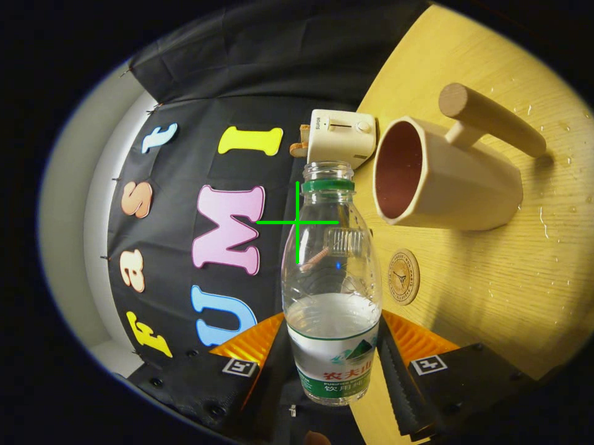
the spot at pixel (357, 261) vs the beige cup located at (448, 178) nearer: beige cup located at (448, 178)
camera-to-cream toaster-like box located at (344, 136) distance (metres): 0.388
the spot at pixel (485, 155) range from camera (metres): 0.071
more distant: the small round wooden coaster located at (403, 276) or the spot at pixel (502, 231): small round wooden coaster located at (403, 276)
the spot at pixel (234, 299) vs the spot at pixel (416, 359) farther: spot at pixel (234, 299)
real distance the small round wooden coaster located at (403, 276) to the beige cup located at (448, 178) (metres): 0.231
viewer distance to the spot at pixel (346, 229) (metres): 0.100
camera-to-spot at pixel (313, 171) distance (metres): 0.108
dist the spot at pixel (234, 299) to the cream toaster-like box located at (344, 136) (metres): 0.696
